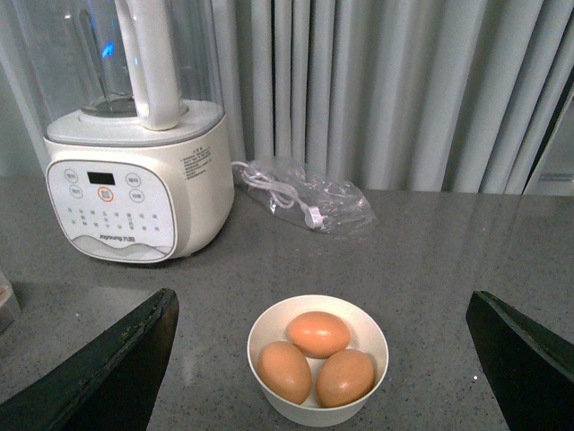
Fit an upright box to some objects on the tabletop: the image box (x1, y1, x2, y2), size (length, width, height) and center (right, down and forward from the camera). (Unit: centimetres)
white bowl: [247, 295, 388, 427], [11.4, 11.3, 4.5], [2.7, 12.9, 31.4] cm

